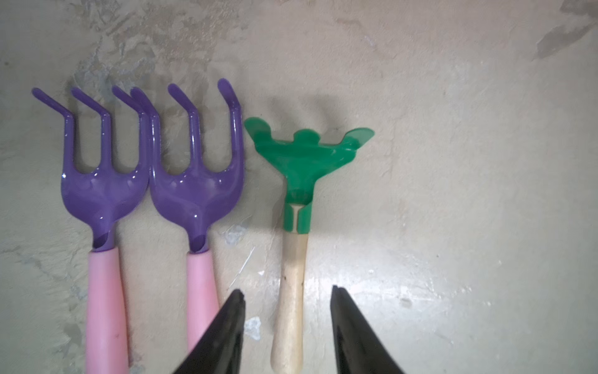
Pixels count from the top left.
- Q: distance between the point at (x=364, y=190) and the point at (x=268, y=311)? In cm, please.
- 11.2 cm
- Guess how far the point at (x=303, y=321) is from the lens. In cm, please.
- 15.8 cm
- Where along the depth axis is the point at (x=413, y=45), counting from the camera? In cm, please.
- 14.1 cm
